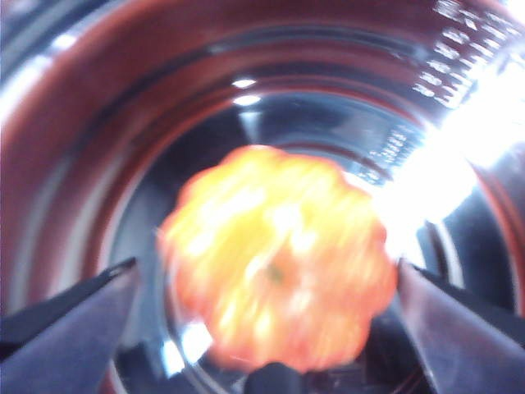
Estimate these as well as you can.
Looking through the camera, the blurred orange pumpkin at [279, 263] is about 0.113 metres away.
In the end effector's frame, the blurred orange pumpkin at [279, 263]'s up/down displacement from the approach line is 0.013 metres up.
For the fingers to line up with the blurred orange pumpkin at [279, 263], the hand should shift 0.003 metres to the right.
